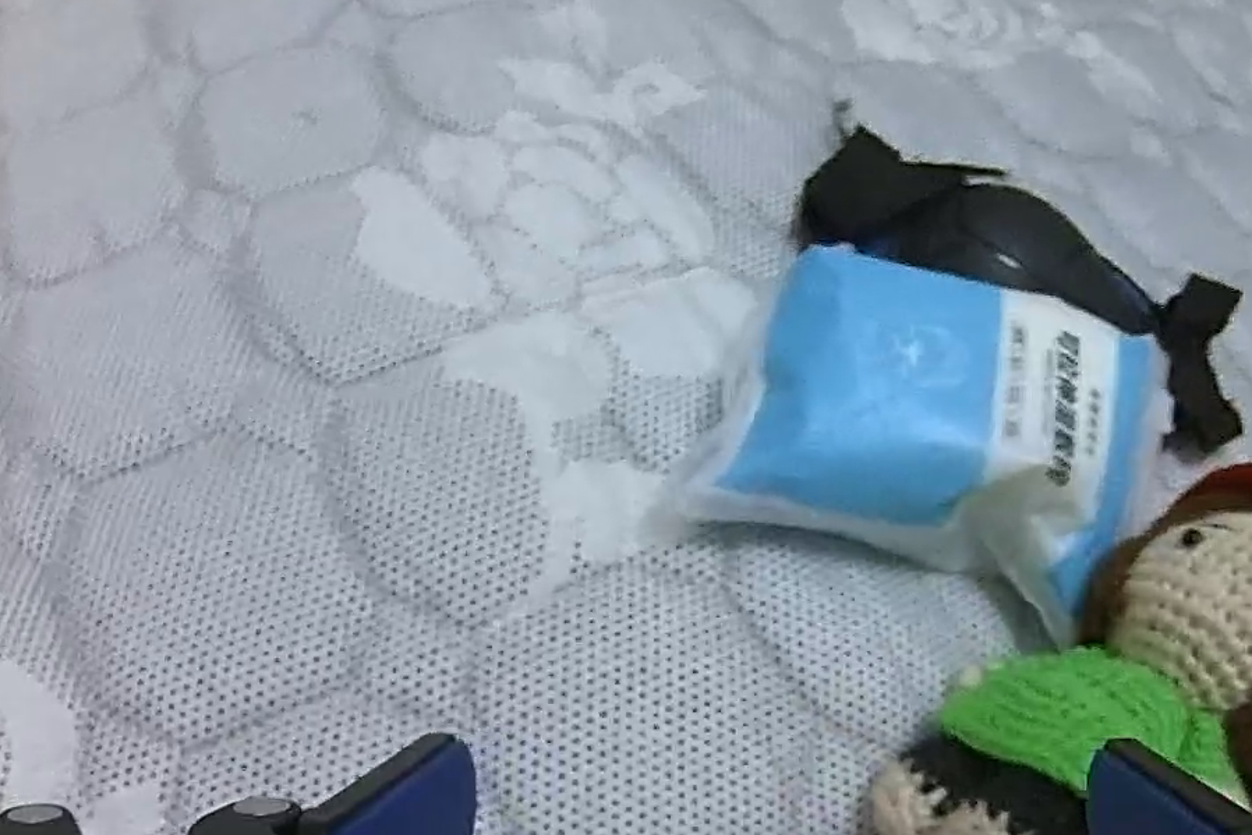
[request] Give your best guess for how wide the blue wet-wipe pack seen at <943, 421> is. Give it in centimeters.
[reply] roughly 9.8 centimeters
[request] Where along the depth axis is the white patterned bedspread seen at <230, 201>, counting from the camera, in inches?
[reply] roughly 10.3 inches
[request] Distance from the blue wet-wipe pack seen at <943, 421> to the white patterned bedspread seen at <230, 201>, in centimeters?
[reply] roughly 20.7 centimeters
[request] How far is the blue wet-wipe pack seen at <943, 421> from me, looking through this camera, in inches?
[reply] roughly 9.1 inches
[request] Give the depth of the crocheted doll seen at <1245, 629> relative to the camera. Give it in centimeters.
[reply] roughly 21.2 centimeters
